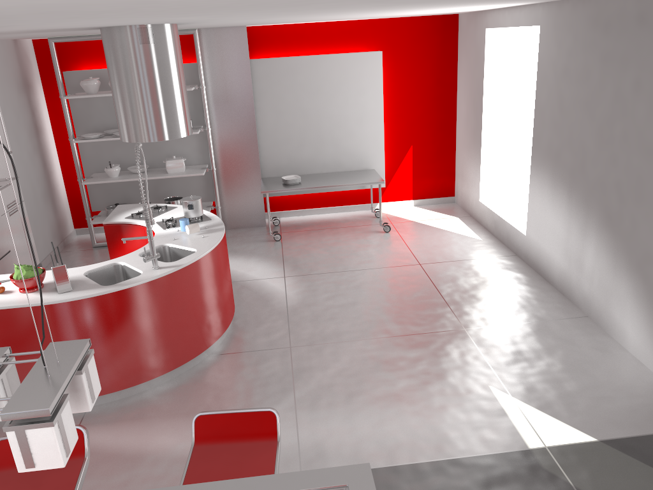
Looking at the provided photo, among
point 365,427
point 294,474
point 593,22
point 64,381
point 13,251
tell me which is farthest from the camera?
point 13,251

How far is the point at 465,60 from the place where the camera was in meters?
7.43

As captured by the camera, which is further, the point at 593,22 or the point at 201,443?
the point at 593,22

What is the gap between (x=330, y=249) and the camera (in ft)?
22.5

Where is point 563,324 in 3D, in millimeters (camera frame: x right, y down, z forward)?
(2027, 679, 4838)

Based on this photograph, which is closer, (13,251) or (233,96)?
(13,251)

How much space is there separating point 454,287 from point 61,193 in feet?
17.5

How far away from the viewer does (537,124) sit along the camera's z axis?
18.3 ft

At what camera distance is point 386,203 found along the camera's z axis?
828cm

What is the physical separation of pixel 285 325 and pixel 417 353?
4.12 feet

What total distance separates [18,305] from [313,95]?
15.5 feet

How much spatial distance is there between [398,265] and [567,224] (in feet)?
5.98

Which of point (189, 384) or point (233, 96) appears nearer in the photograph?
point (189, 384)

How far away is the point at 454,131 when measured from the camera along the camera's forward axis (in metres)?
8.04

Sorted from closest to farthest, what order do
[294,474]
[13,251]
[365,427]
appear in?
[294,474] < [365,427] < [13,251]

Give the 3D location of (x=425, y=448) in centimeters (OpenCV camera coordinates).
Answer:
(61, 126, 350)

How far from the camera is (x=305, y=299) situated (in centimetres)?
559

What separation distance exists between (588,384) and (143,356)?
3210 mm

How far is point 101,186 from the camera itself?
7498 mm

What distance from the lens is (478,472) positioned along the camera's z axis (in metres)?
3.29

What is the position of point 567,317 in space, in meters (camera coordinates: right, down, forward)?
(2.11, 0.63, 4.95)

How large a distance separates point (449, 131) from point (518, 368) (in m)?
4.56

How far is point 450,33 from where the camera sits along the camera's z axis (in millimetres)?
7577
